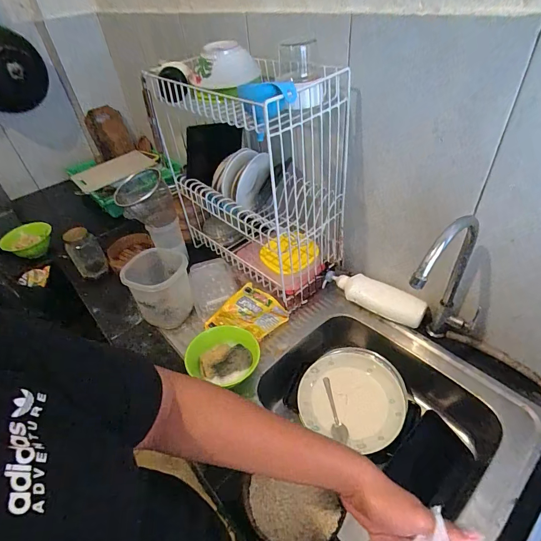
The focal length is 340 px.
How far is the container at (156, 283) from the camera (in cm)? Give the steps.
Edges: (159, 248), (159, 328)
Physical size ≈ 20.2 cm
Apparent size = 328 - 248 = 80 px
Depth = focal length · physical size / apparent size = 340 · 20.2 / 80 = 85.8 cm
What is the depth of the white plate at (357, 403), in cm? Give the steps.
Edges: (297, 399), (409, 399)
Physical size ≈ 24.8 cm
Apparent size = 409 - 297 = 112 px
Depth = focal length · physical size / apparent size = 340 · 24.8 / 112 = 75.3 cm
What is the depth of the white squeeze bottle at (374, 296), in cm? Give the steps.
Edges: (325, 275), (423, 317)
Physical size ≈ 26.1 cm
Apparent size = √((423 - 325)² + (317 - 275)²) = 107 px
Depth = focal length · physical size / apparent size = 340 · 26.1 / 107 = 82.9 cm
